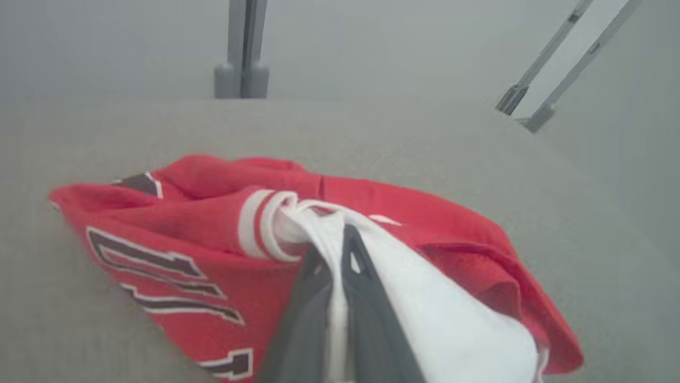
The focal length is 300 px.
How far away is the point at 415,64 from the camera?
83.4cm

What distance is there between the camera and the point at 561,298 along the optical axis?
257 millimetres

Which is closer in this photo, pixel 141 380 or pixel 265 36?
pixel 141 380

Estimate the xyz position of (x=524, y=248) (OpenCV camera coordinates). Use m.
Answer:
(0.172, 0.053, 0.283)

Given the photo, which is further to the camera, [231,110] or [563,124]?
[563,124]

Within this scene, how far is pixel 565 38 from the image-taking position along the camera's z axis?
3.191 ft

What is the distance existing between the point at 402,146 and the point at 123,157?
0.849 ft

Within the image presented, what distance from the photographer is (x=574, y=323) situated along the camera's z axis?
0.243 meters

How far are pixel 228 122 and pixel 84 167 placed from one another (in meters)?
0.118

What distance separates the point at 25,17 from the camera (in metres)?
0.401

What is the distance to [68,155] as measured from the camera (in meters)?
0.209

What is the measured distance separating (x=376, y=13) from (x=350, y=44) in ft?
0.278

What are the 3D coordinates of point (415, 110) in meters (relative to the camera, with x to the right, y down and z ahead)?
(0.104, -0.113, 0.427)

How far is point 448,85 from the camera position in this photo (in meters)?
0.963

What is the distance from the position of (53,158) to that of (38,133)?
0.036 metres

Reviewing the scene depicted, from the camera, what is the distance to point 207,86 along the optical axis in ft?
2.008

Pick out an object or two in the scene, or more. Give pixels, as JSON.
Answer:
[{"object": "red garment", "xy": [193, 243]}]

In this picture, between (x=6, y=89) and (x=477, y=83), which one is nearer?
(x=6, y=89)
